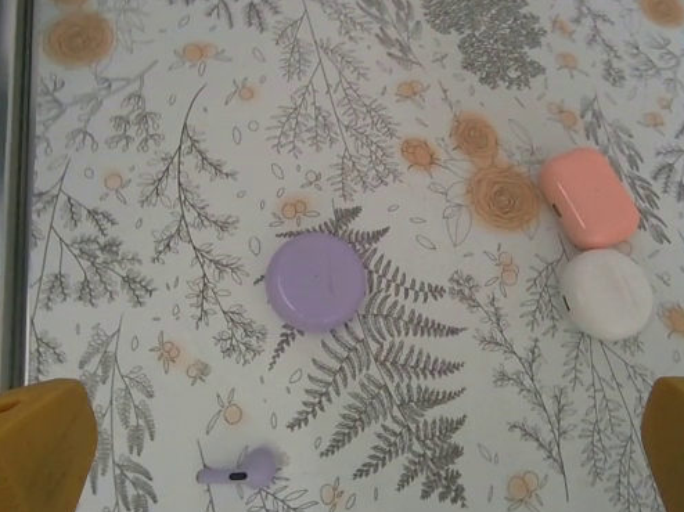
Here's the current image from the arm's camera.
Q1. Which should be considered farther from the gripper's fingertips, the lilac earbud or the coral case @ (589, 195)?
(A) the lilac earbud (B) the coral case
A1. (B) the coral case

Q2. Which lies at a smaller distance from the gripper's fingertips, the round lilac charging case @ (319, 281) or the white case @ (607, 294)?
(A) the round lilac charging case (B) the white case
A2. (A) the round lilac charging case

